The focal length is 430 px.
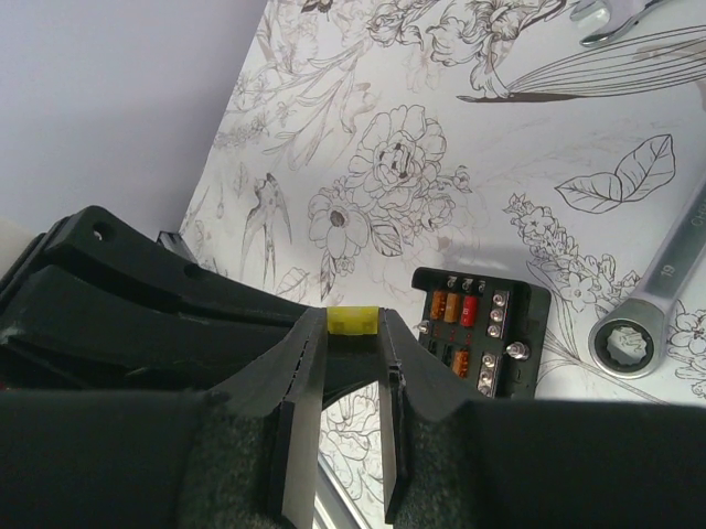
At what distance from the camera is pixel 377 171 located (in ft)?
1.317

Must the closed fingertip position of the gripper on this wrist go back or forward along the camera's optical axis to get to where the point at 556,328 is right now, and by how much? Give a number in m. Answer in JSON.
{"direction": "forward", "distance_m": 0.122}

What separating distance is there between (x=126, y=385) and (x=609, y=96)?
303 mm

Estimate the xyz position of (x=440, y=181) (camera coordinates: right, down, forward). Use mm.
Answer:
(68, -69, 350)

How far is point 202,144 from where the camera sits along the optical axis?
2.209 ft

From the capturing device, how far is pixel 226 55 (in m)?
0.624

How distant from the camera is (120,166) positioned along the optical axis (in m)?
0.634

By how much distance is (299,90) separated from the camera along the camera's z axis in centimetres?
51.1

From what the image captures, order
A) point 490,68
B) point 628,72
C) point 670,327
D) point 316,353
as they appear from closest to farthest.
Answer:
point 316,353, point 670,327, point 628,72, point 490,68

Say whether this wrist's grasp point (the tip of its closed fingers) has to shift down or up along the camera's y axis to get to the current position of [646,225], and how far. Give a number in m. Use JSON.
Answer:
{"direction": "up", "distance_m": 0.042}

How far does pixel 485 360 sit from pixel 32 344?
9.23 inches

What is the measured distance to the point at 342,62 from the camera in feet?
1.510

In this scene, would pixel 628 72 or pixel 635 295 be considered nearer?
pixel 635 295

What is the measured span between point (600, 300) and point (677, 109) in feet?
0.378

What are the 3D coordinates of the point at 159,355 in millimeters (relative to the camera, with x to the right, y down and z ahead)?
(-61, 27, 133)

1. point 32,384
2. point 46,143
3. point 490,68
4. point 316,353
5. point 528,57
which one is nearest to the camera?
point 316,353

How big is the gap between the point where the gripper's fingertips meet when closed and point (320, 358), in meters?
0.040

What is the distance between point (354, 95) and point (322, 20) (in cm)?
13.0

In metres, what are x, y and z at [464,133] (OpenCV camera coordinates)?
(0.085, -0.105, 0.340)

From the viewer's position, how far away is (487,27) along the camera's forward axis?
13.33 inches

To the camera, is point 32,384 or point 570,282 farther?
point 570,282

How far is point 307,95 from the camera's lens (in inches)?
19.63

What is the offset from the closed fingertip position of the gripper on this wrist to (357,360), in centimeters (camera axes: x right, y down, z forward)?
(0.6, 1.7, 1.1)

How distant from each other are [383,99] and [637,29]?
20.8 cm

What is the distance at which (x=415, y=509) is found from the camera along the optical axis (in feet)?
0.235

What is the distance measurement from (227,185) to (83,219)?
0.482 m

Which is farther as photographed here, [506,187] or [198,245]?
[198,245]
